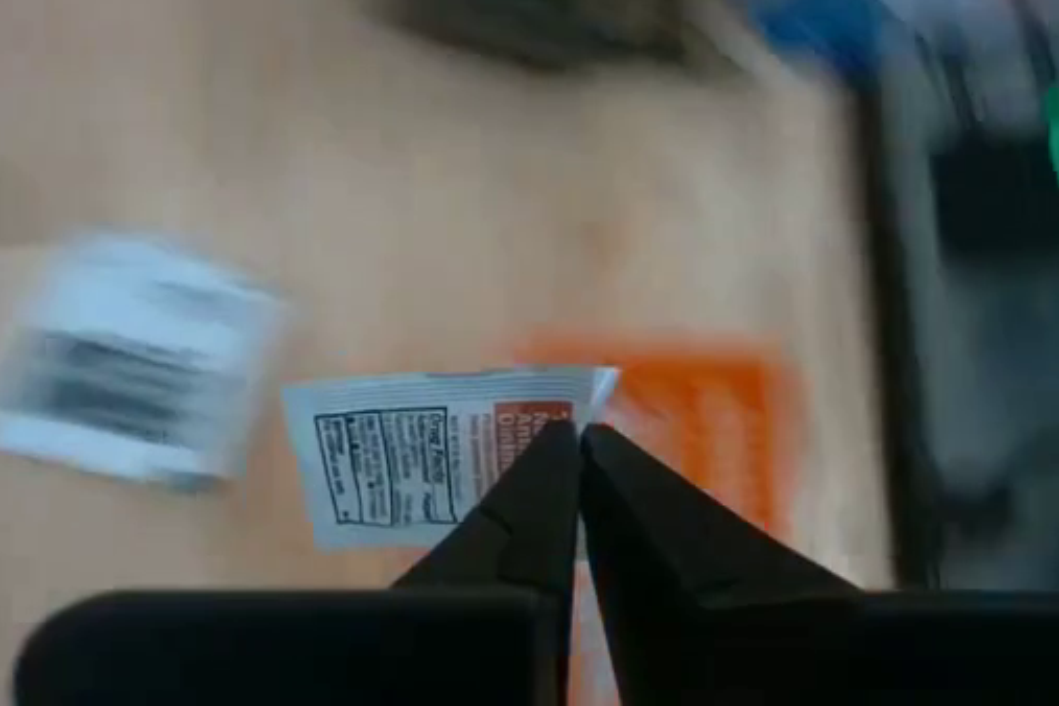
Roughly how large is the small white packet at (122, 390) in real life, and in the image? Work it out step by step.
True size ≈ 5.7 cm
Edge pixels: (99, 471), (165, 244)
Apparent size = sqrt((165 - 99)^2 + (471 - 244)^2) = 236 px
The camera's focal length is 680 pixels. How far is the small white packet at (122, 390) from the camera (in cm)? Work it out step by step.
Distance from the camera = focal length * true size / apparent size = 680 * 5.7 / 236 = 16.4 cm
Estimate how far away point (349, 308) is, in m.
0.197
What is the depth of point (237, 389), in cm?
17.8
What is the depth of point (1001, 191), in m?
0.375
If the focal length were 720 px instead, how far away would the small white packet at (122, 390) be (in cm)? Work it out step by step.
Distance from the camera = focal length * true size / apparent size = 720 * 5.7 / 236 = 17.4 cm
